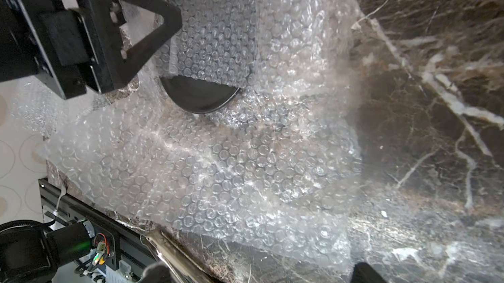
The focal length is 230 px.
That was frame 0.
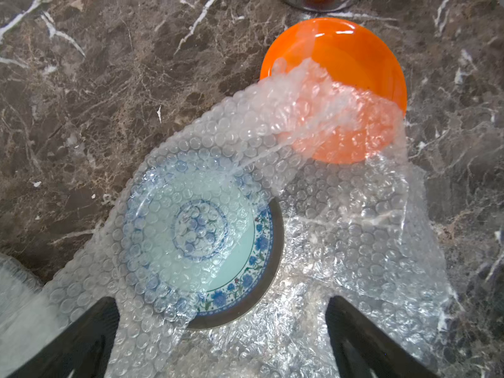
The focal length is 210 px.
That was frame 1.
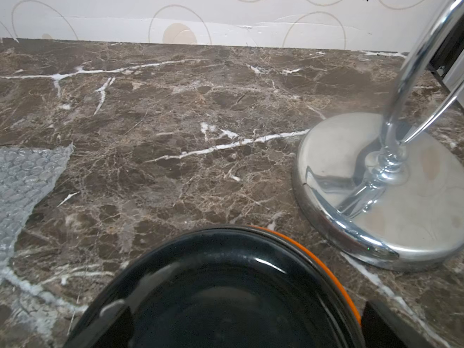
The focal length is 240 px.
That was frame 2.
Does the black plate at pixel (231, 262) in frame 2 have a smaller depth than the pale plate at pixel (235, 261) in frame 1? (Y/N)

Y

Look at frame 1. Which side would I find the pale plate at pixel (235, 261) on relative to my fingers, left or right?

right

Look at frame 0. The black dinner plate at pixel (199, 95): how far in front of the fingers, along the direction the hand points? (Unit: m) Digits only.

0.183

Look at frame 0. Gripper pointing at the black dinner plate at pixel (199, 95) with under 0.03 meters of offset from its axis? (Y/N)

N

